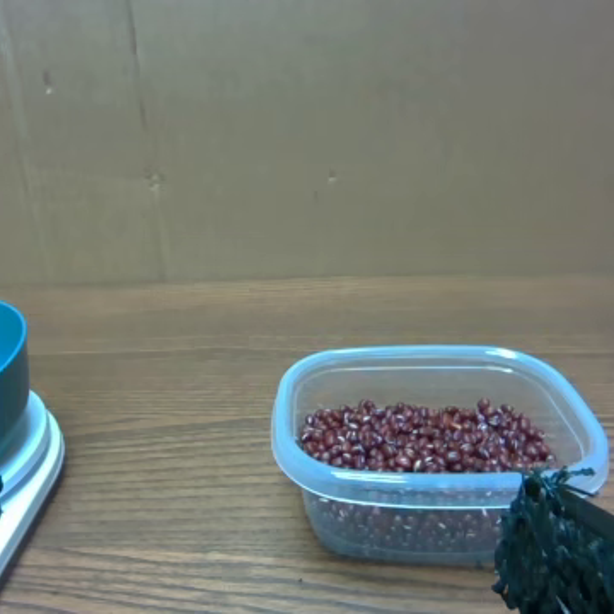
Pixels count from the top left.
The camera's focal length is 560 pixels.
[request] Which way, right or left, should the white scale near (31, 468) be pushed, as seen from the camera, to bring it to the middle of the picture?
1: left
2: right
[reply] 2
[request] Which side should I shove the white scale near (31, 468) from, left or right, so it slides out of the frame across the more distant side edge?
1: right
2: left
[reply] 2
